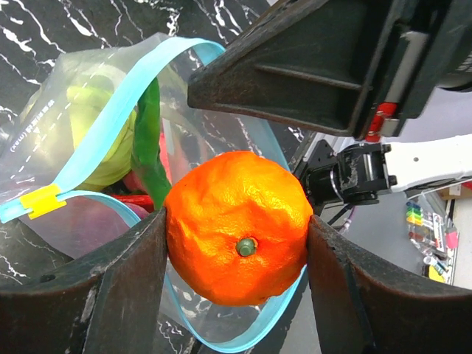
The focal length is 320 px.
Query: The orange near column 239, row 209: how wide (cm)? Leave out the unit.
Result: 6
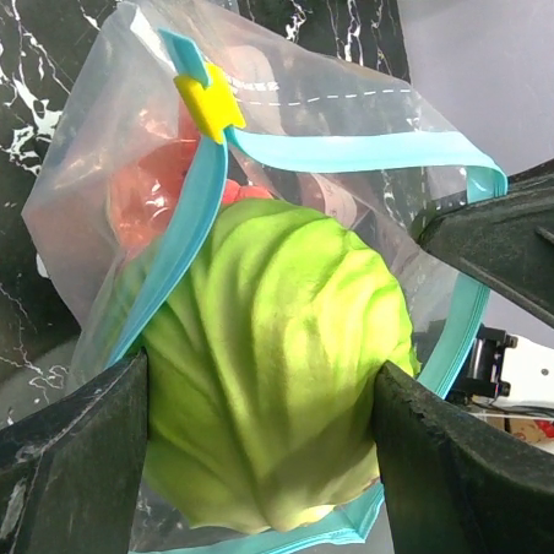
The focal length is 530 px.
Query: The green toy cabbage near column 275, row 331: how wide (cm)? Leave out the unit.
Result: 6
